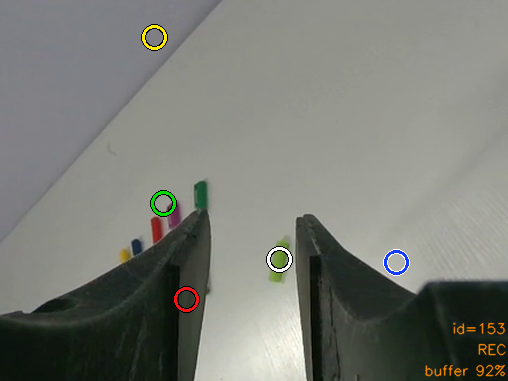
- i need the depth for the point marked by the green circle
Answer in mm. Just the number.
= 620
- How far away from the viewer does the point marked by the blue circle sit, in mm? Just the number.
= 392
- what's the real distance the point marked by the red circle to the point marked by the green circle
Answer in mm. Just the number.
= 522
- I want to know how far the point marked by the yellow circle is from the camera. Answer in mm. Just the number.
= 680
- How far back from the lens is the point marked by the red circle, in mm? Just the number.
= 109
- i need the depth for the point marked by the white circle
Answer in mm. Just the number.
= 466
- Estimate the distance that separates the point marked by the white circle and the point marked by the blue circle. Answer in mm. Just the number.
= 123
